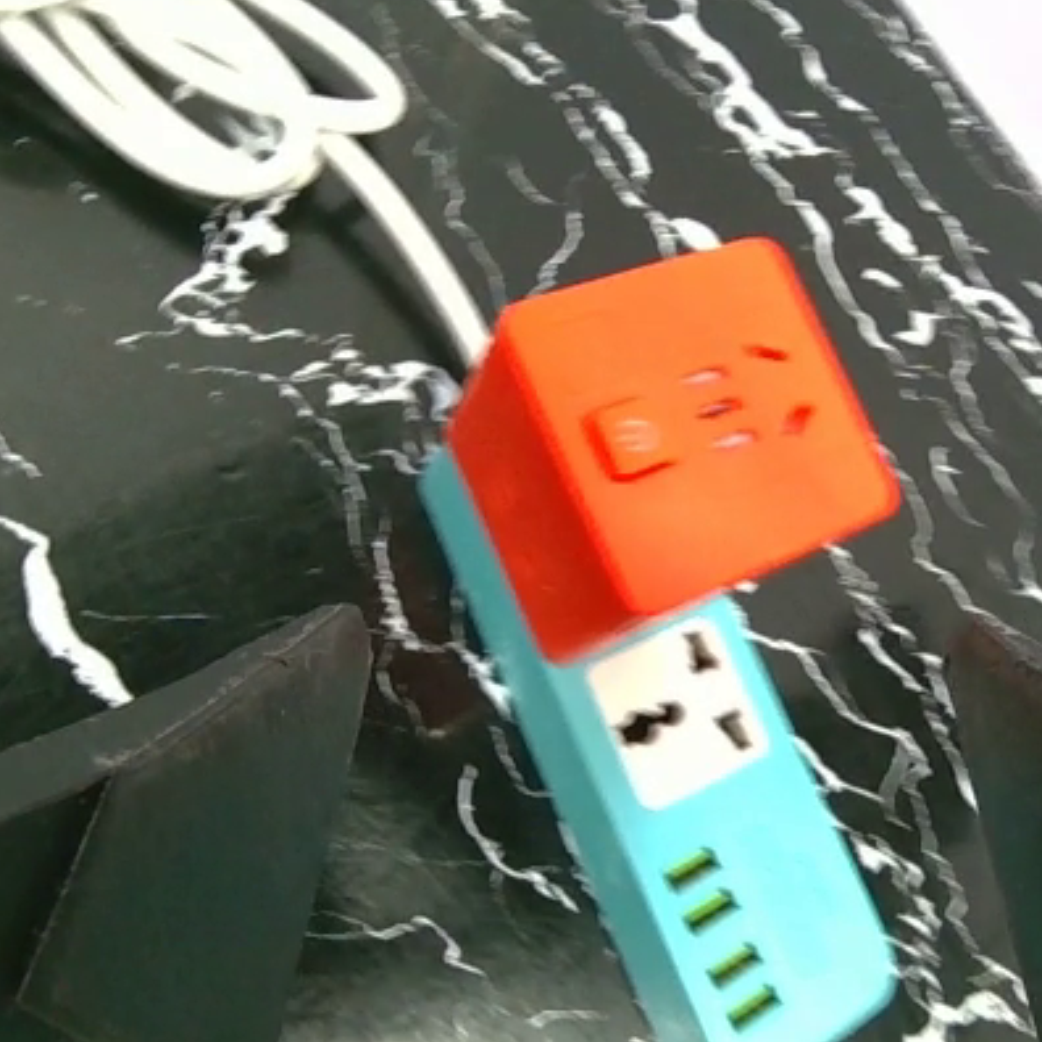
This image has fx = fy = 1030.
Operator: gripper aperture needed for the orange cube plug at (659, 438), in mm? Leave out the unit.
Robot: 76
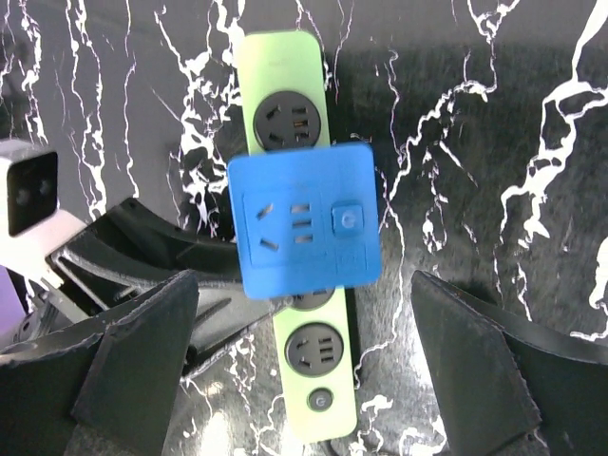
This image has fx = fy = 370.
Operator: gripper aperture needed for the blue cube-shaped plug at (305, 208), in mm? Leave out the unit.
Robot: 57
